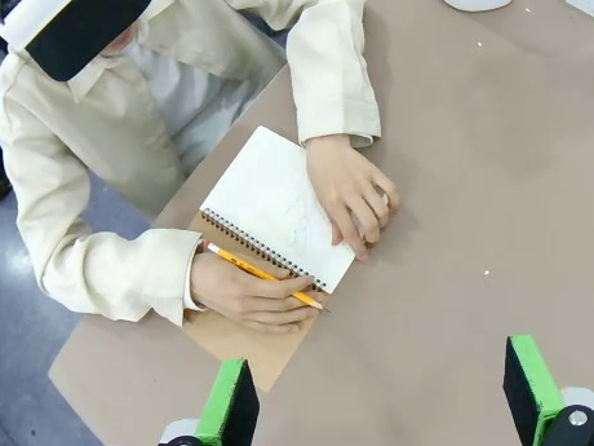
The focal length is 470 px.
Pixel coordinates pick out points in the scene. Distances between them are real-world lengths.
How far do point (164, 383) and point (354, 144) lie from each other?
387 millimetres

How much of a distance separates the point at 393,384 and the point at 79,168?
0.487 metres

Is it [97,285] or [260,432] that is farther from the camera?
[97,285]

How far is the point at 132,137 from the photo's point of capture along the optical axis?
0.637 metres

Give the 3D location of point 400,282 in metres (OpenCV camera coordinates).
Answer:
(0.119, 0.069, 0.528)

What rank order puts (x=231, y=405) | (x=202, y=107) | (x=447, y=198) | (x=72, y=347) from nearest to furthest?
(x=231, y=405) → (x=447, y=198) → (x=72, y=347) → (x=202, y=107)

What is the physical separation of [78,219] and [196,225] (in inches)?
6.68

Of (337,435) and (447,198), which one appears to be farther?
(447,198)

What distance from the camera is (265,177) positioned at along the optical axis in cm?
60.2

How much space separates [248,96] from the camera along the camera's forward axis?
0.764m

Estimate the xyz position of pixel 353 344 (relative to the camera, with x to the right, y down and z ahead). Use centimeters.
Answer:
(6.3, 13.9, 52.0)

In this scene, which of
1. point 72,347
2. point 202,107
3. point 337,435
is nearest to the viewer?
point 337,435

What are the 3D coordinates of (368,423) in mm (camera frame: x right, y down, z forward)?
(77, 226, 490)

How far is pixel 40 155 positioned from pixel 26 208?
0.073 meters

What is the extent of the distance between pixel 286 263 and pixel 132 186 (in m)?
0.299

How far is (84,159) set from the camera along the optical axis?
1.990 feet

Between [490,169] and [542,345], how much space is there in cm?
22.3

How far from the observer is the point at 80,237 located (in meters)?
0.591

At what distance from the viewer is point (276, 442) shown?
0.505 metres

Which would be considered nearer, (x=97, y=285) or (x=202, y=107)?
(x=97, y=285)

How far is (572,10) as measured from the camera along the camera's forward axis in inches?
22.72

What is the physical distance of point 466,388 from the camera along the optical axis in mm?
477

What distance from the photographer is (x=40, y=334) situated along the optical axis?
158.5 centimetres
